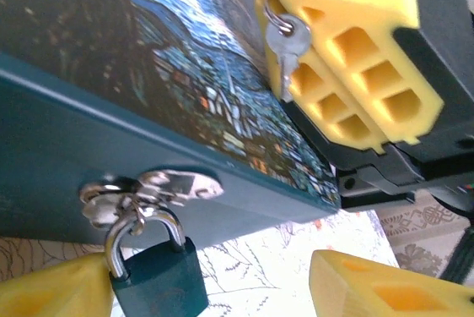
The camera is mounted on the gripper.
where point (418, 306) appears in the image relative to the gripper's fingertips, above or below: below
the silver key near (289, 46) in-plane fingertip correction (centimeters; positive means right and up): [2.3, 5.5]
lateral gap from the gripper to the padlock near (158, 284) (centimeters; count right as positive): -1.4
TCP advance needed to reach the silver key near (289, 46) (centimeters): 3.3
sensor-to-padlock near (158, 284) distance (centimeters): 8.2
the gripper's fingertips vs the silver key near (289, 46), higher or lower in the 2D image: lower
